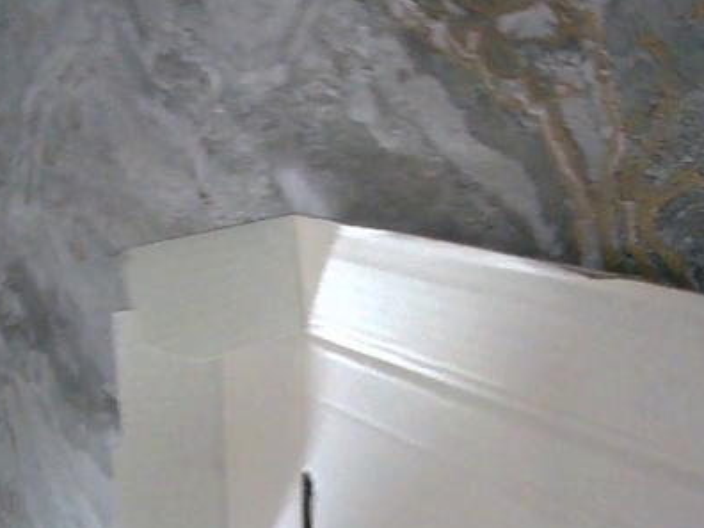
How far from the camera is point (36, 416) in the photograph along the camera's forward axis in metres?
0.455

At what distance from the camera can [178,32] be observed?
0.302 m

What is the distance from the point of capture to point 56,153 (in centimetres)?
40.7

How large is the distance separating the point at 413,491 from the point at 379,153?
0.342ft

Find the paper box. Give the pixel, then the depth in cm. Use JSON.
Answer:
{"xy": [582, 452], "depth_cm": 16.8}

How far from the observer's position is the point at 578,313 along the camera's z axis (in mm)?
169

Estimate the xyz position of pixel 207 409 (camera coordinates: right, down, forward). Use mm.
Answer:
(-60, 60, 282)

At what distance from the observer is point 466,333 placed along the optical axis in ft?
0.634

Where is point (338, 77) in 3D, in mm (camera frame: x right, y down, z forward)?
(-4, -60, 230)

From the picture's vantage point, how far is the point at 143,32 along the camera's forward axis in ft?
1.068

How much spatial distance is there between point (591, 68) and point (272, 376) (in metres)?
0.154

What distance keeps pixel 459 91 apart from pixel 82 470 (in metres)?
0.326

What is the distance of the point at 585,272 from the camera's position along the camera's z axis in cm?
16.7

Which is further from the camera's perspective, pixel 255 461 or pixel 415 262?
pixel 255 461

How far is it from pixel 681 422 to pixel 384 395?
0.301 ft

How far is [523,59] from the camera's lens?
0.179 metres

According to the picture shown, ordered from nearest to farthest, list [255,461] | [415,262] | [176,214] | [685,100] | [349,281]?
[685,100] < [415,262] < [349,281] < [255,461] < [176,214]

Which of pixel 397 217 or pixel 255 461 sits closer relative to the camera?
pixel 397 217
